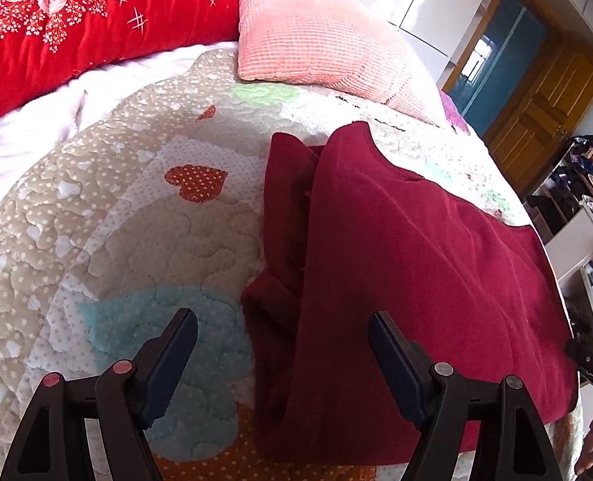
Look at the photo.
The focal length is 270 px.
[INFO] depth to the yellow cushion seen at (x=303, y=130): no yellow cushion in view
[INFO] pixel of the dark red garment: (x=409, y=277)
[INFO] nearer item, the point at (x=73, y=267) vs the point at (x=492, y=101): the point at (x=73, y=267)
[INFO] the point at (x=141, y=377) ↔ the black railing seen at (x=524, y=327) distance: not visible
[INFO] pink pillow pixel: (x=321, y=35)
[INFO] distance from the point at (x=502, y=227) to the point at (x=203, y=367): 331 millimeters
